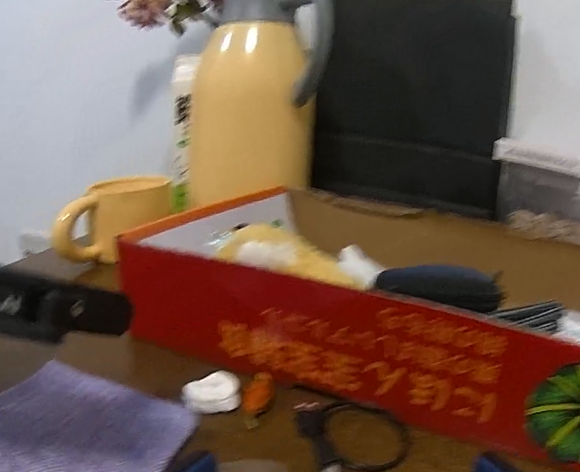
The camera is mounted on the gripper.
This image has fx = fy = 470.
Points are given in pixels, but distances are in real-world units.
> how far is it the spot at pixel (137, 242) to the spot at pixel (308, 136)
About 282mm.
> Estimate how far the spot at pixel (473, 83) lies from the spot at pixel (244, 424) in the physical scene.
About 439mm.
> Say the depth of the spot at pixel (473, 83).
About 479mm.
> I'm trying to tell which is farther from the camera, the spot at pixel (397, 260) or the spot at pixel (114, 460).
The spot at pixel (397, 260).
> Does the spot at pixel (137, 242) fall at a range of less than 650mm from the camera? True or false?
True.
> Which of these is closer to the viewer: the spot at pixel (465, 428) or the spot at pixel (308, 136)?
The spot at pixel (465, 428).
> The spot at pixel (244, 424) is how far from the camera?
About 217mm.
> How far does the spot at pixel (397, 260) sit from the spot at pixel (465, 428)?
About 245mm.
